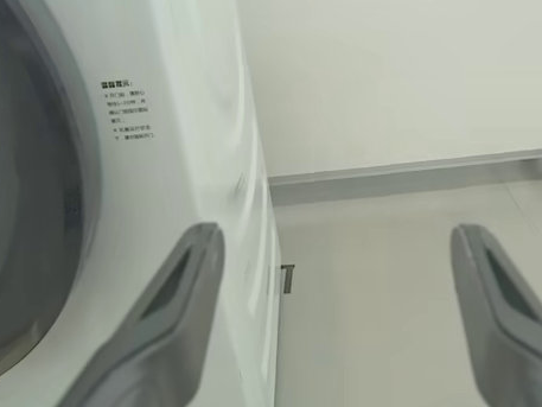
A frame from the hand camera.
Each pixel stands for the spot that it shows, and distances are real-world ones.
1. How much distance lies between point (57, 153) and point (419, 201), point to point? Answer in a sentence.
They're about 916 mm apart.
2. How much distance lies between point (141, 121) and point (252, 383), point to point? Answer in a sentence.
They're about 308 mm apart.
3. How much distance lies between point (52, 173) and point (399, 58), point to point? Answer in a sentence.
They're about 784 mm apart.
4. What's nearer the camera in this picture, point (20, 105) or point (399, 58)? Answer in a sentence.
Point (20, 105) is closest.
5. What is the distance between the camera and point (141, 121)? Tell me briefly.
Close to 447 mm.
